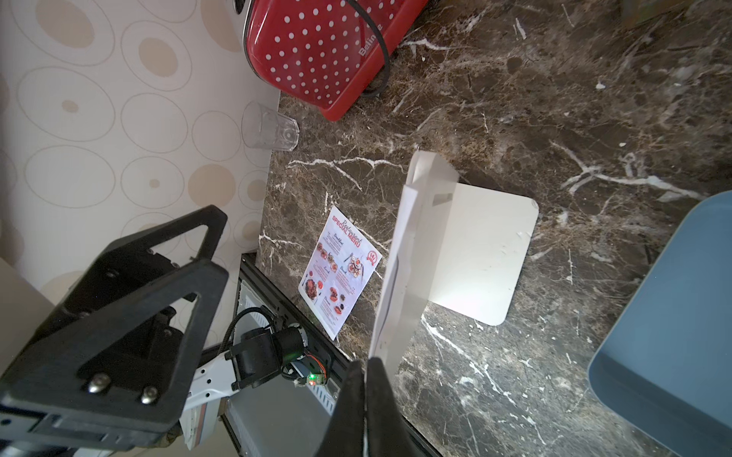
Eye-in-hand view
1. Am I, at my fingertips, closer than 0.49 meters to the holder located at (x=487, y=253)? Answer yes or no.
Yes.
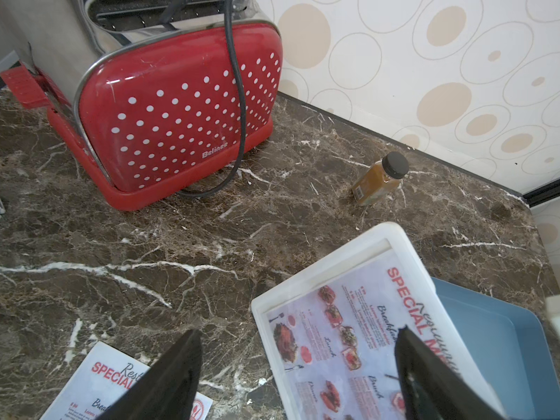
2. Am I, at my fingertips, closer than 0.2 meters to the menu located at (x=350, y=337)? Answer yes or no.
Yes.
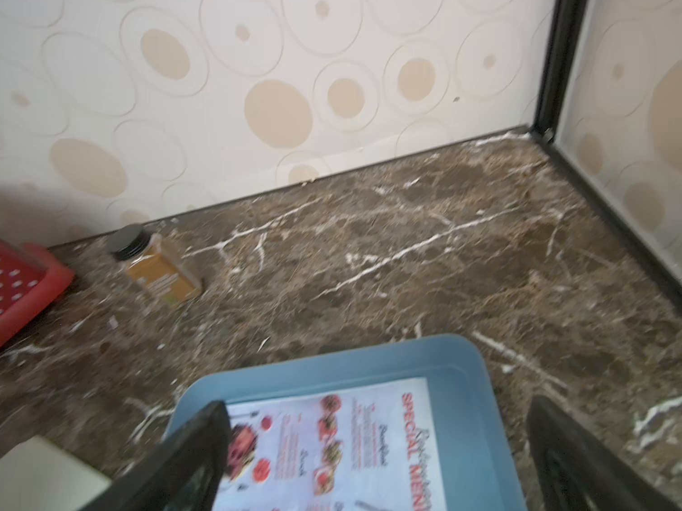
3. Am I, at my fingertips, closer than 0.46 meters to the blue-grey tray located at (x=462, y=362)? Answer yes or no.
Yes.
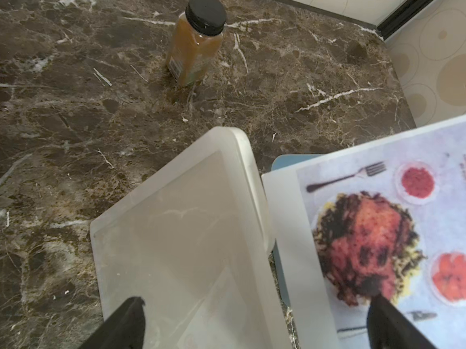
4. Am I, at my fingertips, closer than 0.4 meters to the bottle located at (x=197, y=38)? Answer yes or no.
Yes.
